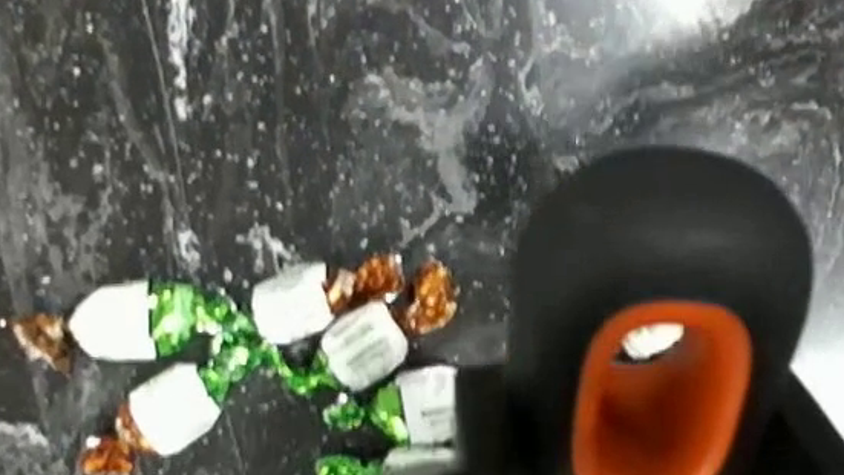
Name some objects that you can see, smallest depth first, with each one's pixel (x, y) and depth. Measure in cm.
- wrapped candy: [296, 304], 30.9 cm
- wrapped candy: [368, 342], 31.1 cm
- wrapped candy: [138, 319], 31.2 cm
- wrapped candy: [417, 408], 31.5 cm
- wrapped candy: [42, 336], 32.3 cm

